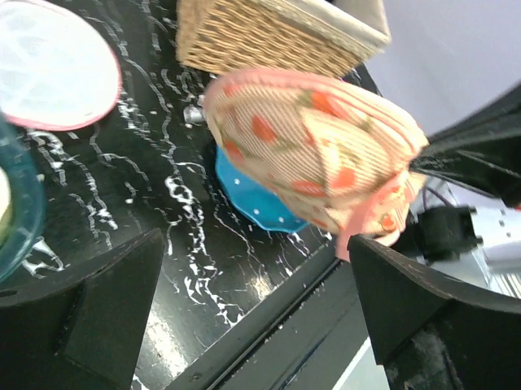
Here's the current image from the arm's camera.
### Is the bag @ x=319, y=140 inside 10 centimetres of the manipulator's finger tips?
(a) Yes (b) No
a

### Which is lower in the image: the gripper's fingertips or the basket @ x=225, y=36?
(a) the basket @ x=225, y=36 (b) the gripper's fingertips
b

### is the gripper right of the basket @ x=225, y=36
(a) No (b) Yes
b

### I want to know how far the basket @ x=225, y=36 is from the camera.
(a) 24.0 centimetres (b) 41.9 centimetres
b

